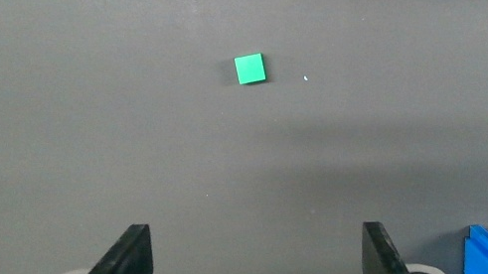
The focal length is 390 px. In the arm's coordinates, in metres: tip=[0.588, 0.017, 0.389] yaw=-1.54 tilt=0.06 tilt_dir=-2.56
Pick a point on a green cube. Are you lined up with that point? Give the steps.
Green cube: at (249, 66)
Where the gripper would land: (266, 110)
Error right in the picture ≈ -0.021 m
Error up in the picture ≈ 0.066 m
Picture right, in the arm's axes = (cos(yaw), sin(yaw)) = (cos(-1.54), sin(-1.54)) = (0.031, -1.000)
Picture up, in the arm's axes = (-sin(yaw), cos(yaw)) = (1.000, 0.031)
Move = error right · picture right + error up · picture up = -0.021 · (0.031, -1.000) + 0.066 · (1.000, 0.031) = (0.065, 0.023) m
New position = tip + move = (0.588, 0.017) + (0.065, 0.023) = (0.653, 0.040) m
Length of the move = √(0.065² + 0.023²) = 0.069 m
Lined up (within 0.02 m)? 0.069 ≥ 0.02, so no
